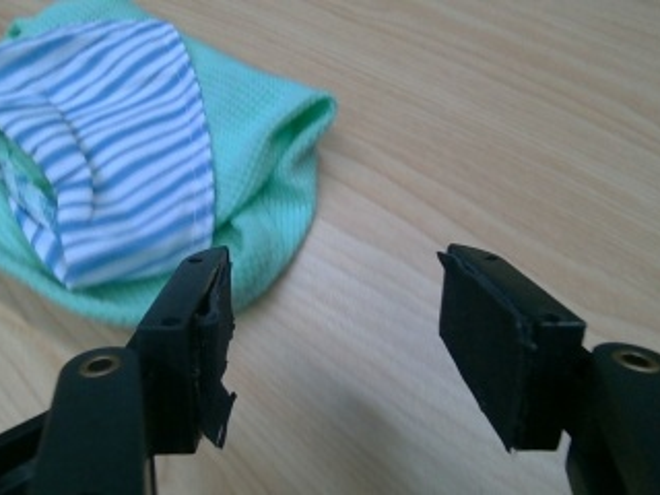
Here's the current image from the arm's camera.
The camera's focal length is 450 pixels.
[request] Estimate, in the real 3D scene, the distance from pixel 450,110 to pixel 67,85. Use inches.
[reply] approx. 6.6 inches
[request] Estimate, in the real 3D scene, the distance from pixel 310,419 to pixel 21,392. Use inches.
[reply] approx. 3.4 inches
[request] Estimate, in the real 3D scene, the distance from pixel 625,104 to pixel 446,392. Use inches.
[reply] approx. 6.6 inches
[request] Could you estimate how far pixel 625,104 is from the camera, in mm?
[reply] approx. 216 millimetres
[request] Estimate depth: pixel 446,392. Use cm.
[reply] approx. 13.8 centimetres
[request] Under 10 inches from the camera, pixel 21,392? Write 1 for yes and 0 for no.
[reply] 1
